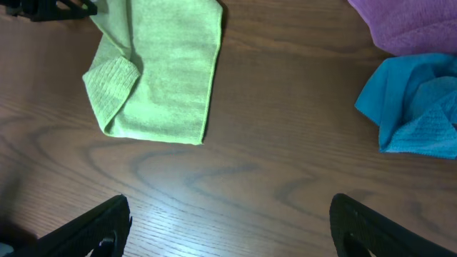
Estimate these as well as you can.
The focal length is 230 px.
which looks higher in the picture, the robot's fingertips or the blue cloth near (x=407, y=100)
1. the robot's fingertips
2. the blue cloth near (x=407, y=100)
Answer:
2
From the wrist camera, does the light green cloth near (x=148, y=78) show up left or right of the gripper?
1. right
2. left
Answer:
2
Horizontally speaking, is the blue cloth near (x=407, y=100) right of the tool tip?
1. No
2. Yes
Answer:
2
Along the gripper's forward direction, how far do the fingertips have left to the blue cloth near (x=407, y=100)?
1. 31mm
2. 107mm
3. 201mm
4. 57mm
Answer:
3
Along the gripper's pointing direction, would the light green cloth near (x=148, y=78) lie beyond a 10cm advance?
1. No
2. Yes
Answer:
2
